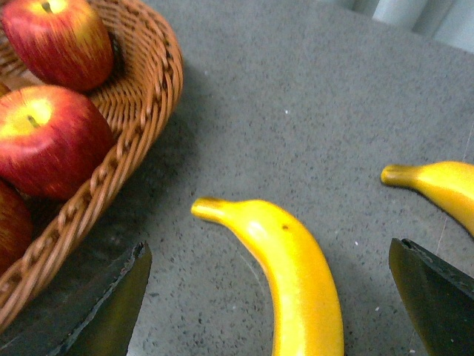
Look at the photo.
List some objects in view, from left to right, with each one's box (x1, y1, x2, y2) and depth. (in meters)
1. brown wicker basket: [0, 0, 183, 332]; 0.264 m
2. red apple: [0, 85, 114, 200]; 0.168 m
3. red apple: [0, 180, 33, 274]; 0.167 m
4. red apple: [1, 0, 113, 91]; 0.225 m
5. yellow banana: [191, 197, 344, 356]; 0.153 m
6. yellow banana: [381, 161, 474, 235]; 0.212 m

